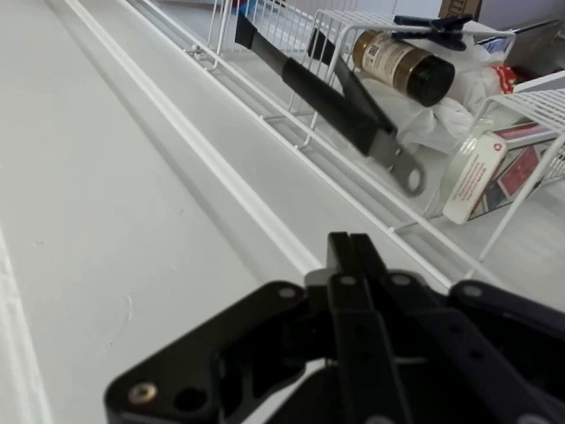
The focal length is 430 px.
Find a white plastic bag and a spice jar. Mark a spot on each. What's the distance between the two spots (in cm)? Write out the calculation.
White plastic bag: pixel (429, 112), depth ≈ 42.7 cm
Spice jar: pixel (393, 62), depth ≈ 41.9 cm
Gap across the image ≈ 6.0 cm
Depth gap = 42.7 - 41.9 = 0.8 cm
Distance = √(gap across the image² + depth gap²) = √(6.0² + 0.8²) = 6.1 cm
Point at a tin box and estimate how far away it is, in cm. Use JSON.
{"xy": [482, 176], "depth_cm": 28.2}
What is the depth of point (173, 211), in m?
0.324
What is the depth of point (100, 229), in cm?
29.5
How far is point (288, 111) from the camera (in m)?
0.457
